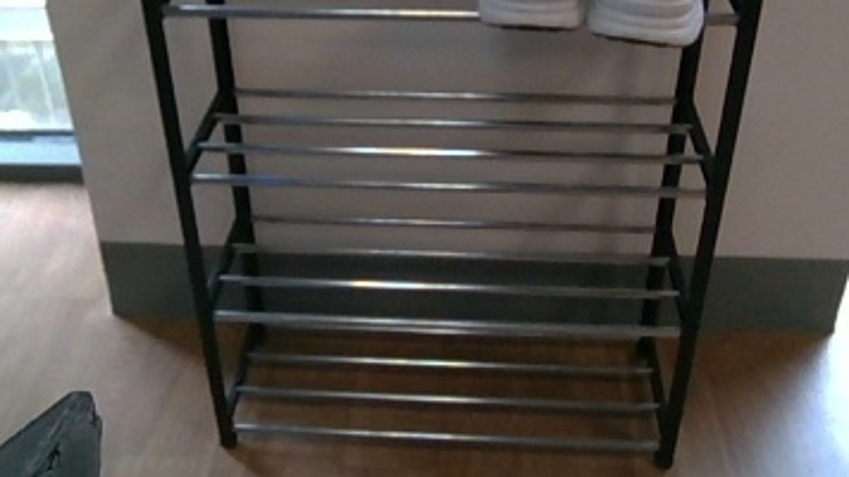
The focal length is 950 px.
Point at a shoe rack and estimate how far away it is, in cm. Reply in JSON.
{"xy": [456, 237], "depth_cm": 119.0}
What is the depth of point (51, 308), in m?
1.20
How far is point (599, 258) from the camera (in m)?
1.18
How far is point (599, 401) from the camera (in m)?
1.05
